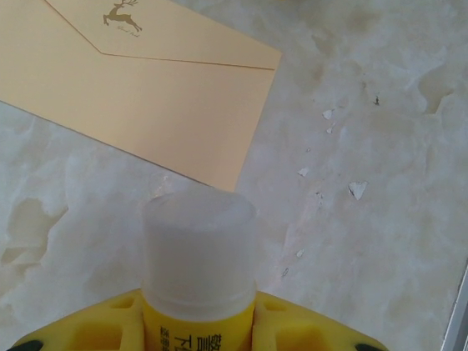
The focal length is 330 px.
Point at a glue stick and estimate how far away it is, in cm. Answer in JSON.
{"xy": [198, 285], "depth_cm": 6.2}
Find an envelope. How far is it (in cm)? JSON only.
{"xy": [113, 62], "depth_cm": 20.9}
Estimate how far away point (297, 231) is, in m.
0.217
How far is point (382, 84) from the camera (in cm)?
24.6
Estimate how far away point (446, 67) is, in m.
0.259
